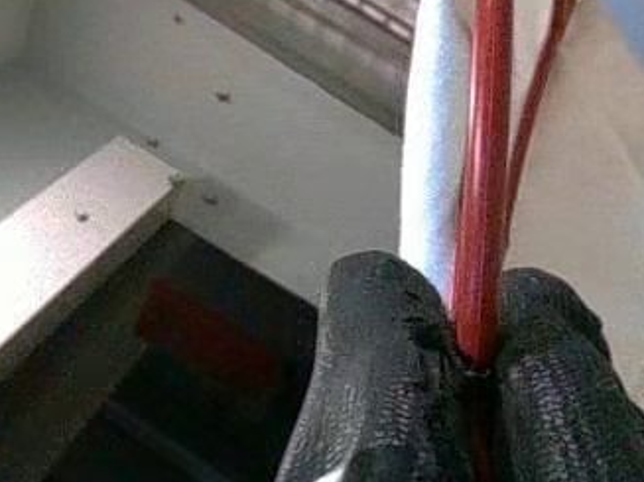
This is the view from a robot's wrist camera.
Next: the spot at pixel (560, 28) or the spot at pixel (601, 386), which is closer to the camera? Tell me briefly.
The spot at pixel (601, 386), it seems.
Measure the spot at pixel (475, 258) to the spot at pixel (463, 329), straight line. Tell me briefly.
Close to 8 mm.
Depth of the spot at pixel (392, 388) from the viewer? Tell me briefly.
Roughly 65 mm.
